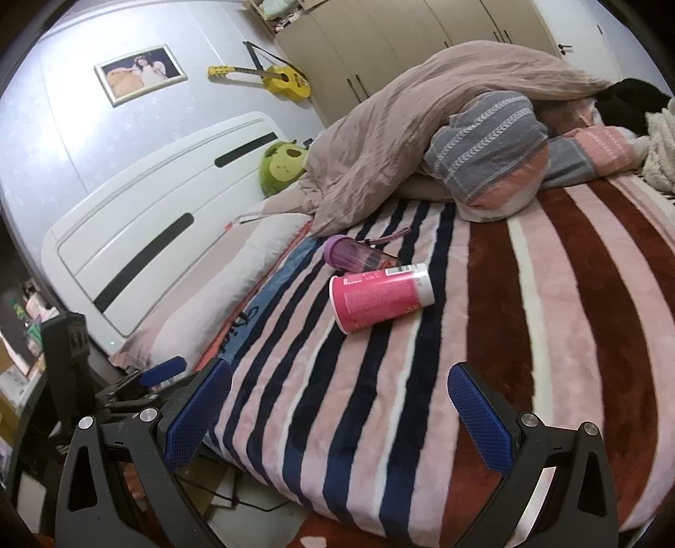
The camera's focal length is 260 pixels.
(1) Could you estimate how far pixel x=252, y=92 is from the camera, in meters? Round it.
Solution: ~1.33 meters.
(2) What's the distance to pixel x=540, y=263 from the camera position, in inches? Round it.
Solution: ~10 inches.
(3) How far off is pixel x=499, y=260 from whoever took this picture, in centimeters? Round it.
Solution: ~31 centimeters.
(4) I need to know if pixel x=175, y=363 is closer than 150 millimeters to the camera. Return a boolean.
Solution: False
